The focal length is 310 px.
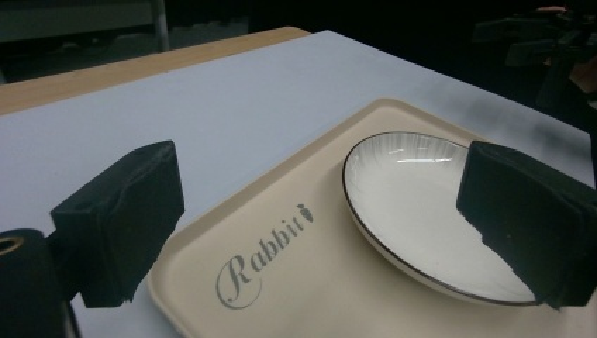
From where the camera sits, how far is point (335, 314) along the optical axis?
194 millimetres

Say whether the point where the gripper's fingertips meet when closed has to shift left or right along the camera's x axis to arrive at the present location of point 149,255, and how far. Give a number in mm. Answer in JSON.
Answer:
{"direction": "left", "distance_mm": 40}

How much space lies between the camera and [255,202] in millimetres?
255

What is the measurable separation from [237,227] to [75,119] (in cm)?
21.0

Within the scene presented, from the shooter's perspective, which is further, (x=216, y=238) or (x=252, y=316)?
(x=216, y=238)

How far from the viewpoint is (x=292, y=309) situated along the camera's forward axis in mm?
193

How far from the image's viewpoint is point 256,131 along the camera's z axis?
0.336m

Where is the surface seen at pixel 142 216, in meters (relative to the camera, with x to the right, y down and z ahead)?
(-0.035, 0.011, 0.069)

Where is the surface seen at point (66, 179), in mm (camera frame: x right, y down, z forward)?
(-185, 8, 242)

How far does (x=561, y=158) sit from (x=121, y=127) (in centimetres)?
53.7

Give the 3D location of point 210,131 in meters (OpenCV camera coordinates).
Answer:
(-0.093, -0.039, 0.321)

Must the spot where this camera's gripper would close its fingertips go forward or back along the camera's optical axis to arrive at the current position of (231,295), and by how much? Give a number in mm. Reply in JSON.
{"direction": "forward", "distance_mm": 85}

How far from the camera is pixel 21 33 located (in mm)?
1257

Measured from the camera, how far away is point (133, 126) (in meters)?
0.306

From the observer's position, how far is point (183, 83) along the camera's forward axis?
1.272 ft

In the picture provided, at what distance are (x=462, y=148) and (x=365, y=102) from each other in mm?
156

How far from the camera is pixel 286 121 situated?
1.182 ft

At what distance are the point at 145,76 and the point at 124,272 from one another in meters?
0.425

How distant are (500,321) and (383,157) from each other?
0.163 metres

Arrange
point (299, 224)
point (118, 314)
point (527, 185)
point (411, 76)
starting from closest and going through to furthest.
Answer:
point (527, 185), point (118, 314), point (299, 224), point (411, 76)

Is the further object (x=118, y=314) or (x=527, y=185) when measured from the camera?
(x=118, y=314)

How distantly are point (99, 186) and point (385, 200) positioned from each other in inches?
9.96

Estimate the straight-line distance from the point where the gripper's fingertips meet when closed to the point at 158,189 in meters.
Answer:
0.052

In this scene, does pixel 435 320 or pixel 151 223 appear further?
pixel 435 320

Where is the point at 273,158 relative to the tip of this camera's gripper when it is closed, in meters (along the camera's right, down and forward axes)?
(-0.029, -0.006, 0.198)

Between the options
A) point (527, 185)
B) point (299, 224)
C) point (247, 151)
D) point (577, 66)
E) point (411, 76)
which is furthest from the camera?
point (411, 76)

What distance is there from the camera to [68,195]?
9.05 inches
